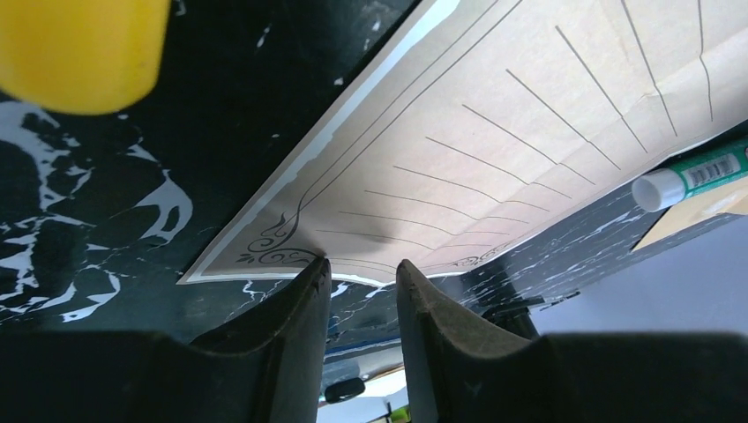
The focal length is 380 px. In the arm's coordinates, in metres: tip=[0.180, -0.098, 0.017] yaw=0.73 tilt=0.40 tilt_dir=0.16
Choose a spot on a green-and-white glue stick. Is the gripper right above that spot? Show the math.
Green-and-white glue stick: at (707, 171)
Going straight down, the gripper lands at: (358, 252)
Offset right in the picture ≈ 0.171 m
Offset up in the picture ≈ -0.008 m, after correcting for the viewing angle (in raw pixels, the point is above the landing spot)
Picture right, in the arm's axes = (cos(yaw), sin(yaw)) = (cos(0.73), sin(0.73)) = (0.745, 0.667)
Picture up, in the arm's axes = (-sin(yaw), cos(yaw)) = (-0.667, 0.745)
Move = offset right × picture right + offset up × picture up = 0.171 × (0.745, 0.667) + (-0.008) × (-0.667, 0.745) = (0.133, 0.108) m
New position = tip + move = (0.180, -0.098) + (0.133, 0.108) = (0.313, 0.010) m
Length of the move = √(0.133² + 0.108²) = 0.171 m
Lined up (within 0.02 m)? 0.171 ≥ 0.02, so no
